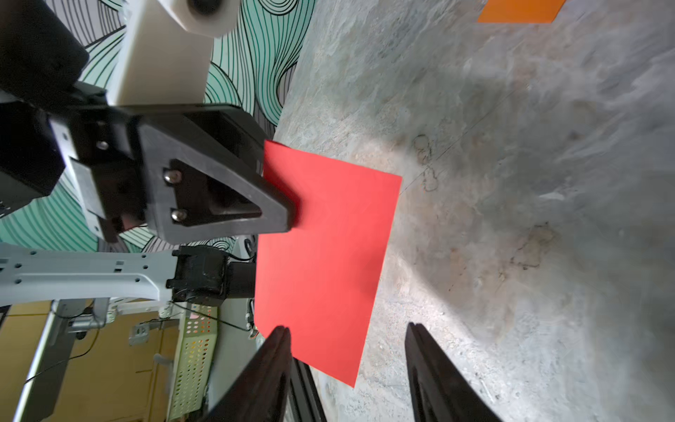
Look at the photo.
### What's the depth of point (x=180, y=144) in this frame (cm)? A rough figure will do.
12cm

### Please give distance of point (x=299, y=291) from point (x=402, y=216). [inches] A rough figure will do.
5in

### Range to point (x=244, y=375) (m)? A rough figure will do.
0.07m

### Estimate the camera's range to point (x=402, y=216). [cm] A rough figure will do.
22cm

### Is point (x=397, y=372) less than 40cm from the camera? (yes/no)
yes

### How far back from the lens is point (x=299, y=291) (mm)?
140mm

